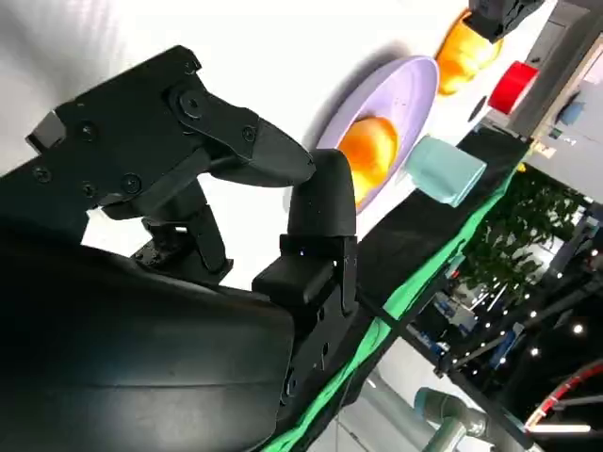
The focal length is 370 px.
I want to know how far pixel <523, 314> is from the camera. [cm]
Approximately 487.2 cm
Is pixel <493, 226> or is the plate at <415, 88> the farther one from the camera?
Pixel <493, 226>
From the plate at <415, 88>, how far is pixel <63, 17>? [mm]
Approximately 327 mm
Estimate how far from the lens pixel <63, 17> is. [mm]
Approximately 123 mm
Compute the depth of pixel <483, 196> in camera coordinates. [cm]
Approximately 105.1 cm
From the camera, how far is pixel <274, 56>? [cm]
Approximately 20.9 cm
